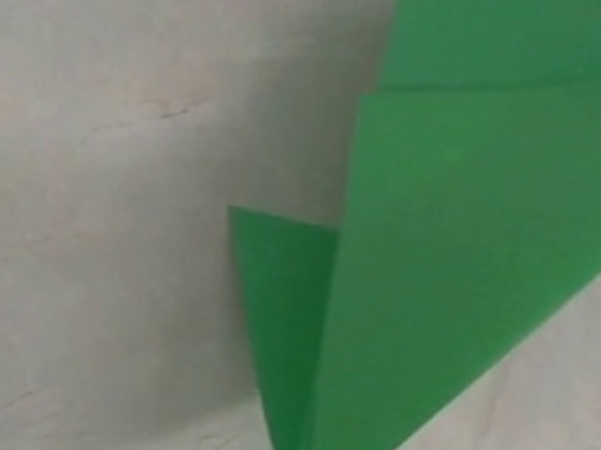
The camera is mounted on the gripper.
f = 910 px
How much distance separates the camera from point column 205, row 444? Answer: About 21.2 centimetres
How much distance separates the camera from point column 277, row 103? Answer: About 25.9 centimetres
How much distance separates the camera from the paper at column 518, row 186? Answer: About 18.1 centimetres
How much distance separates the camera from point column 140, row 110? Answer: About 23.7 centimetres
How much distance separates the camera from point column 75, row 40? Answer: About 23.6 centimetres
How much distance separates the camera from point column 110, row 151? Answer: About 22.8 centimetres
